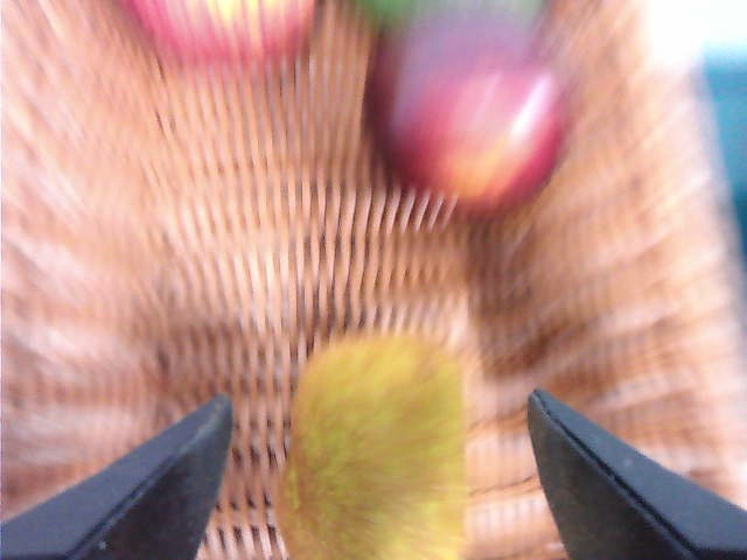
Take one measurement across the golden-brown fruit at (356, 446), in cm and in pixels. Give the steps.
Physical size ≈ 4.7 cm
Edge pixels: (290, 446), (465, 446)
Apparent size = 465 - 290 = 175 px
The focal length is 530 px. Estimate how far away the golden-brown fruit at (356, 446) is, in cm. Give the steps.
Distance = focal length · physical size / apparent size = 530 · 4.7 / 175 = 14.2 cm
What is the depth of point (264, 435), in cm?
18.0
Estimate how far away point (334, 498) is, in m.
0.135
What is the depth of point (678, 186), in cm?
14.6
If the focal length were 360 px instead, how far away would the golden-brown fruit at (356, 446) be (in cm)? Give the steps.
Distance = focal length · physical size / apparent size = 360 · 4.7 / 175 = 9.7 cm
